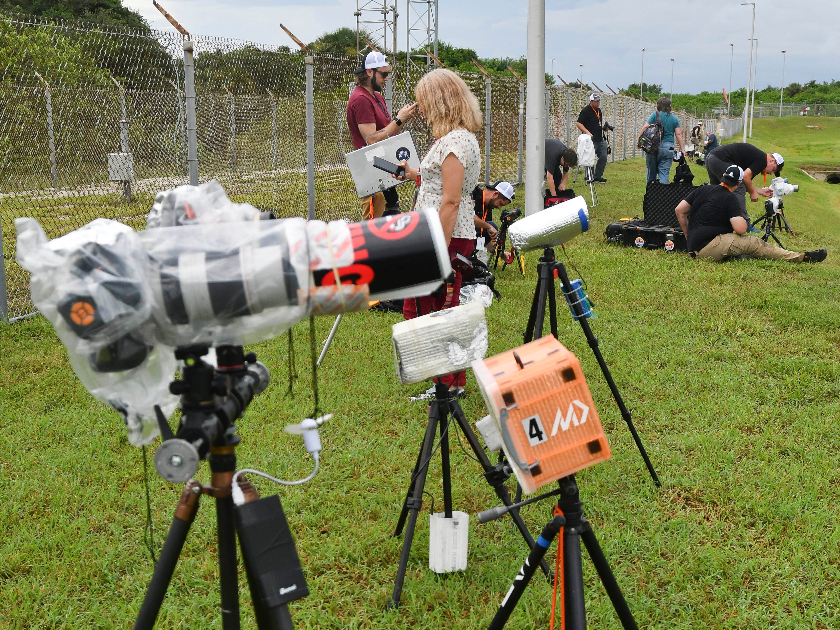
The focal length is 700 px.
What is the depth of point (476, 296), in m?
6.266
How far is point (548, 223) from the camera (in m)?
3.229
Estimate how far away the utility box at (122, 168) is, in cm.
667.6
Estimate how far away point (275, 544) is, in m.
1.432
